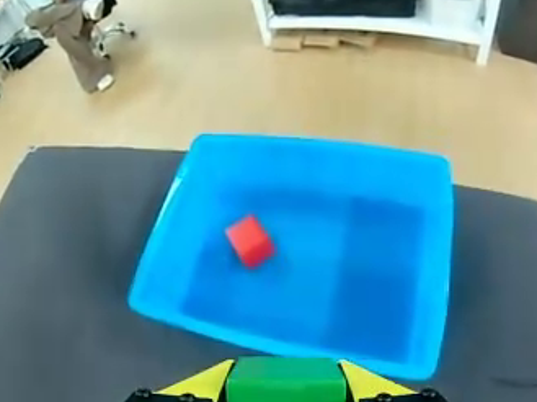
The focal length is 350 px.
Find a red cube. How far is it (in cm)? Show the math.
Location: (248, 237)
Edge pixels: (238, 221), (262, 260)
Apparent size = √((262 - 238)² + (260 - 221)²) = 46 px
Physical size ≈ 4.0 cm
Distance from the camera = focal length · physical size / apparent size = 350 · 4.0 / 46 = 30.4 cm
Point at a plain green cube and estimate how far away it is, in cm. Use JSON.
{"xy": [286, 401], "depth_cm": 9.2}
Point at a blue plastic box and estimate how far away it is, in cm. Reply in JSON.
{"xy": [358, 216], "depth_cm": 31.7}
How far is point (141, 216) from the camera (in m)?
0.368
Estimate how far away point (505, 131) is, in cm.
117.6
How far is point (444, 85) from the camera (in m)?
1.313
